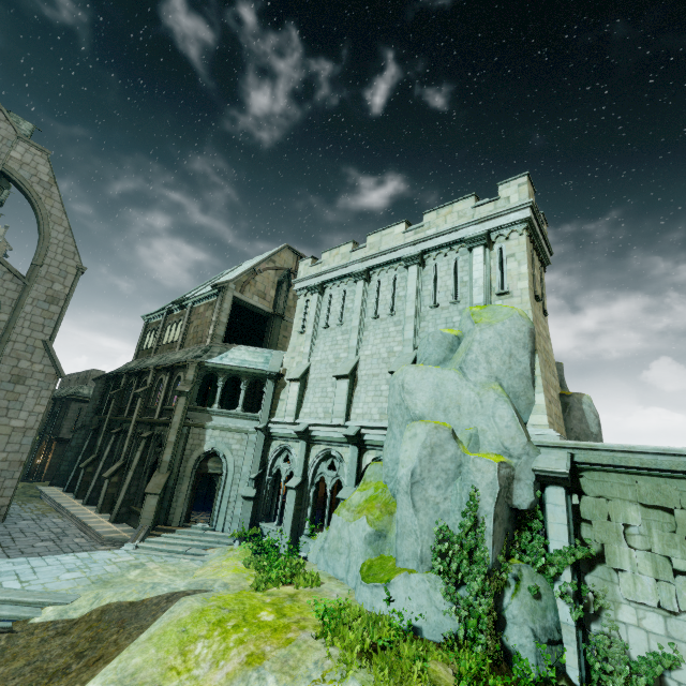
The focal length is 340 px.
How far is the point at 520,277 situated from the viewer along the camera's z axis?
526 inches

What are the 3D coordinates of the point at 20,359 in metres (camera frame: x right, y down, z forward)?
(-17.23, 0.89, 18.34)

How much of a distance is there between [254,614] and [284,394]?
1154 centimetres

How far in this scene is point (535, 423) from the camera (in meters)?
11.1

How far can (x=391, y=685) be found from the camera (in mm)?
6691

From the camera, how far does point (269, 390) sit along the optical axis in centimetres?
1961

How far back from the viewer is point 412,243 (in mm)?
17016

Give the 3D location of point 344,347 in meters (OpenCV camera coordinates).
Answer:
(0.08, 0.25, 18.02)

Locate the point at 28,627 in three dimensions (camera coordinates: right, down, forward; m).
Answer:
(-8.42, 7.62, 9.18)

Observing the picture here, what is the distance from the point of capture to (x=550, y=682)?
8.02 m

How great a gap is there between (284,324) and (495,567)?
20722mm

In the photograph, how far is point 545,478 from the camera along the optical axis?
9.85 metres

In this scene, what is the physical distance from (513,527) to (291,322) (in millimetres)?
20542

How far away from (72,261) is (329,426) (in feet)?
60.7

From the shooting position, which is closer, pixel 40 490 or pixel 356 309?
pixel 356 309

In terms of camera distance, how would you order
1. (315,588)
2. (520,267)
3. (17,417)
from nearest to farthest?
(315,588) < (520,267) < (17,417)

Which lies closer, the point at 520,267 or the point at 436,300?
the point at 520,267

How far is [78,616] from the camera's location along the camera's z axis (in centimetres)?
961

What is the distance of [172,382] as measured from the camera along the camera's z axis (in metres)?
21.3

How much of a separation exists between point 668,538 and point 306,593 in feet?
31.5

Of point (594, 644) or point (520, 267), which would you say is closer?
point (594, 644)

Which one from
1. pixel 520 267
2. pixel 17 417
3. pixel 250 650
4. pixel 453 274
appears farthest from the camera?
pixel 17 417

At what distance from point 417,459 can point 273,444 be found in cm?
1072
